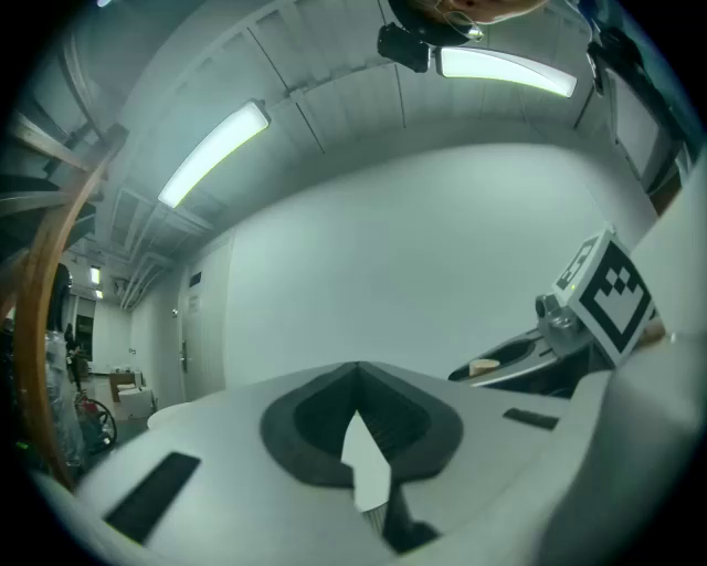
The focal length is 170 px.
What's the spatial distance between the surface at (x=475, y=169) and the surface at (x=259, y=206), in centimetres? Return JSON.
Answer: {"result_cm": 129.8}
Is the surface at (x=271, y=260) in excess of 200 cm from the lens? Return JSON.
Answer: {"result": false}
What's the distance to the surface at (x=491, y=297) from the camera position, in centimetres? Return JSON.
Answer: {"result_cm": 51.2}
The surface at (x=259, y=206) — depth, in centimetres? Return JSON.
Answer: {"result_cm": 98.1}
